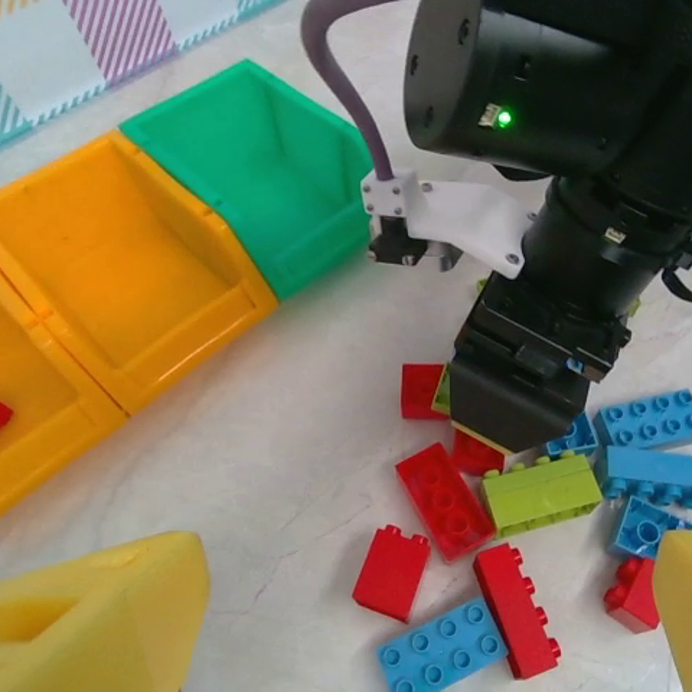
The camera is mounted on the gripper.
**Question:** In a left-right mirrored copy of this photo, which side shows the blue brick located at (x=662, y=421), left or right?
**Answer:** left

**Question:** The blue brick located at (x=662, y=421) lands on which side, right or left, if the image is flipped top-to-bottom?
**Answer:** right

